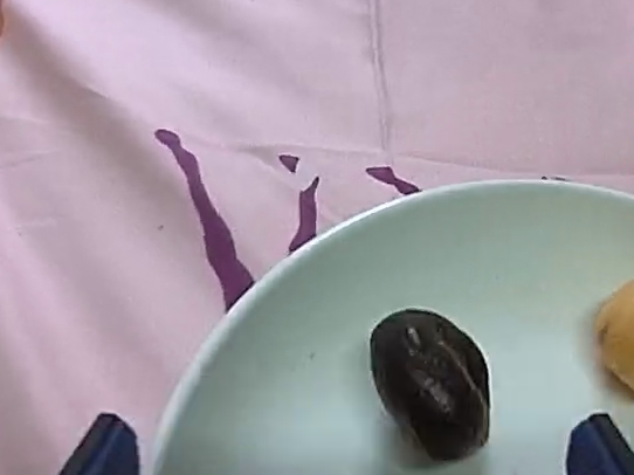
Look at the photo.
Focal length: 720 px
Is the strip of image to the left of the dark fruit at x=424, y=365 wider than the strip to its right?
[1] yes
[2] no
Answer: 1
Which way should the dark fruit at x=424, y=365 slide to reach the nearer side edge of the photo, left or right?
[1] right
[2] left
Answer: 1
